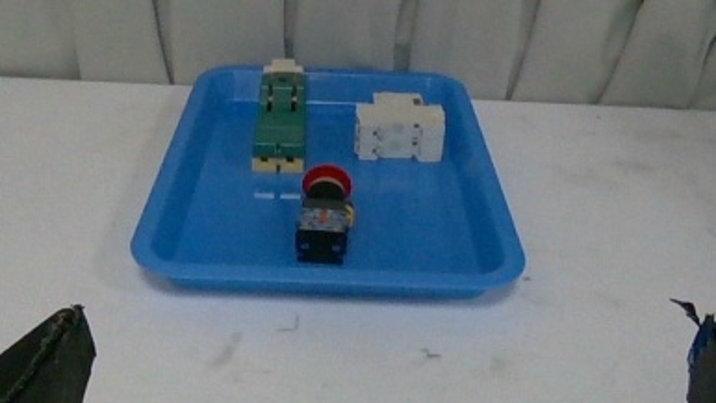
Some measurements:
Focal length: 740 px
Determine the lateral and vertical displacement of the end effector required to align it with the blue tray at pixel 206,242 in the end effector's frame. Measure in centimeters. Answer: 8.5 centimeters to the left, then 25.0 centimeters down.
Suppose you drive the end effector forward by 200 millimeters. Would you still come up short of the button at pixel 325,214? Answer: Yes.
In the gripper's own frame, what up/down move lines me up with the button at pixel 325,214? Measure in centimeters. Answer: 21.9 centimeters down.
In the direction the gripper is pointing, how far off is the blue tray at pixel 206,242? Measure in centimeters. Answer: 35.7 centimeters.
